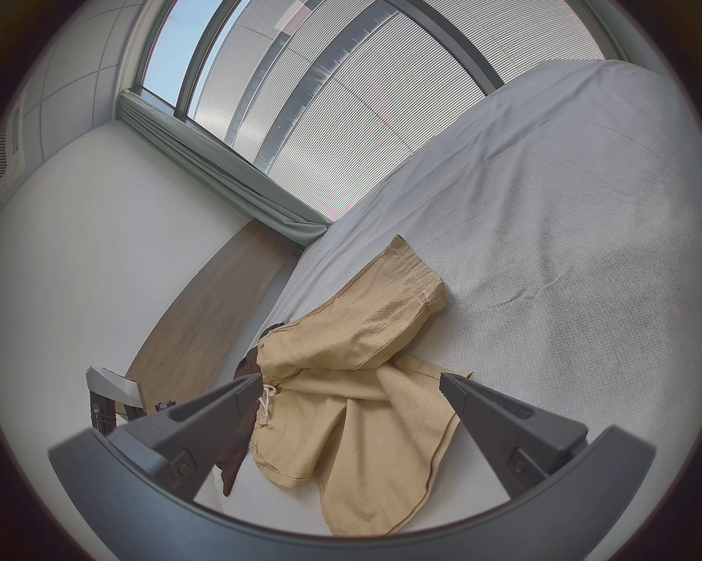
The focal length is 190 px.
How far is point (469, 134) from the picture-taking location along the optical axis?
1.392ft

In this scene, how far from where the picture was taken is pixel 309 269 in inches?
33.84

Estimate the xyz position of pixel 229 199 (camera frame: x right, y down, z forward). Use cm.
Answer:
(-86.0, -57.9, 114.3)

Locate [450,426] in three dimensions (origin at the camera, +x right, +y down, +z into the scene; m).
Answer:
(0.067, 0.097, 0.098)

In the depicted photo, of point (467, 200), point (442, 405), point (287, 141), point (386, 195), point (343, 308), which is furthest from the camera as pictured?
point (287, 141)

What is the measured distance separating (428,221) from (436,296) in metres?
0.21

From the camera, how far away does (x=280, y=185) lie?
1.18 m

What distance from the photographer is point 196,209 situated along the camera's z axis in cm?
106.6

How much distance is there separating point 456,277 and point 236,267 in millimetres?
1210

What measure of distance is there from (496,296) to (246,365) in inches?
25.60

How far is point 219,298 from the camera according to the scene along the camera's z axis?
3.053ft

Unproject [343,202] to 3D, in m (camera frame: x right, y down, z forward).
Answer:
(-0.048, -0.531, 1.225)

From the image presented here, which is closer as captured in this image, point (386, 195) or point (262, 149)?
point (386, 195)

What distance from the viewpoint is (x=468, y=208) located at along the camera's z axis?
25.6 cm

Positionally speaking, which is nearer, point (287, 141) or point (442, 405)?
point (442, 405)

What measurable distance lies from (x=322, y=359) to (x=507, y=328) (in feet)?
0.69

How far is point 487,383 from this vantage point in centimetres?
11.6

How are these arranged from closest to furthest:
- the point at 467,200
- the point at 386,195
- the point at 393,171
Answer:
the point at 467,200 < the point at 386,195 < the point at 393,171

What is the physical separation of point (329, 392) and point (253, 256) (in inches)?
46.56

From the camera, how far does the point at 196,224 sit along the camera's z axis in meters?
1.03

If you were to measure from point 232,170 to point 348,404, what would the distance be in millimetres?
1451

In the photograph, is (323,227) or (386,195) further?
(323,227)

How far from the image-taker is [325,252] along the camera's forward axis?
0.81 m
